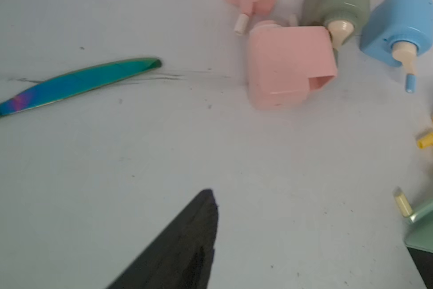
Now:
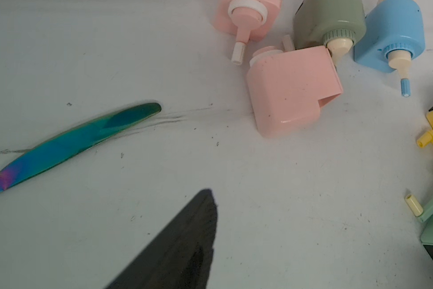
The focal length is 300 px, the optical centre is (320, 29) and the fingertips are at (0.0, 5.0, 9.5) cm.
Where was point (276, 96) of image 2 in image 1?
[265, 67]
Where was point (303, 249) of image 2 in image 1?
[278, 223]
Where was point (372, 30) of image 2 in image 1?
[380, 19]
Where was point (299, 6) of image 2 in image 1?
out of view
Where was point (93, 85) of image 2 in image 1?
[105, 34]
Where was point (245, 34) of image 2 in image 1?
[248, 6]
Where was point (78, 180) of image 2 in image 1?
[79, 117]
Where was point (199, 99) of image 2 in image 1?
[198, 62]
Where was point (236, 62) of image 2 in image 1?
[237, 32]
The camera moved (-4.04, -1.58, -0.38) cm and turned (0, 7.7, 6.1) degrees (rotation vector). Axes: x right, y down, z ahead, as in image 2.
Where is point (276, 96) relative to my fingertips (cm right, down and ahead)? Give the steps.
Match in image 1: (265, 67)
Lens distortion: small
With the camera's turn undone = (265, 67) rotated by (0, -7.7, -6.1) degrees = (227, 76)
Parallax in x = 227 - 276 = -49 px
Pixels from centre = 227 - 320 = -93 px
Depth = (focal length * move right - pixels from centre * move ahead) / parallax = (300 * (-4.04) - (-93) * (-0.38)) / (-49) = (-1212 - 35.34) / (-49) = -1247.34 / (-49) = 25.5 cm
Right of the camera ~ -3.8 cm
Down from the camera ~ 5.3 cm
Offset = (right, down, depth) - fingertips = (-3.8, 5.3, 25.5) - (0.0, 5.0, 9.5) = (-3.8, 0.3, 16.0) cm
If I closed now, would that point be between the fingertips? no
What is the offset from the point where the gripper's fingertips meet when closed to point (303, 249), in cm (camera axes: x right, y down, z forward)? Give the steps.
Match in image 1: (278, 223)
Lens distortion: small
With the camera's turn undone = (278, 223) rotated by (0, -7.7, -6.1) degrees = (258, 233)
Parallax in x = 258 - 303 = -45 px
Pixels from centre = 258 - 320 = -62 px
Depth = (focal length * move right - pixels from centre * move ahead) / parallax = (300 * (-4.04) - (-62) * (-0.38)) / (-45) = (-1212 - 23.56) / (-45) = -1235.56 / (-45) = 27.5 cm
Right of the camera ~ -1.6 cm
Down from the camera ~ 18.8 cm
Offset = (right, down, depth) - fingertips = (-1.6, 18.8, 27.5) - (0.0, 5.0, 9.5) = (-1.6, 13.8, 18.0) cm
If I closed now, would that point be between the fingertips? no
